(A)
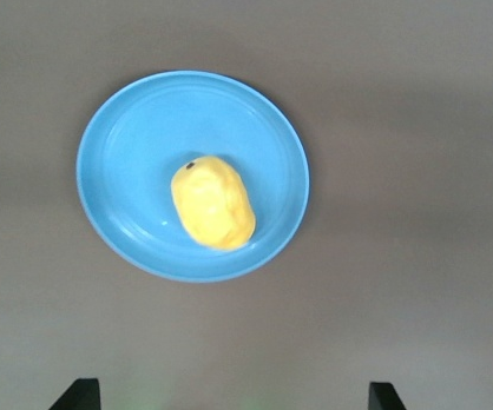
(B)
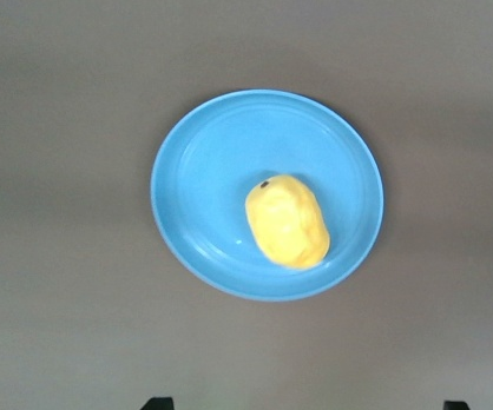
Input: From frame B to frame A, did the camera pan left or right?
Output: right
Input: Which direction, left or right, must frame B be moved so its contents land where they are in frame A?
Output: left
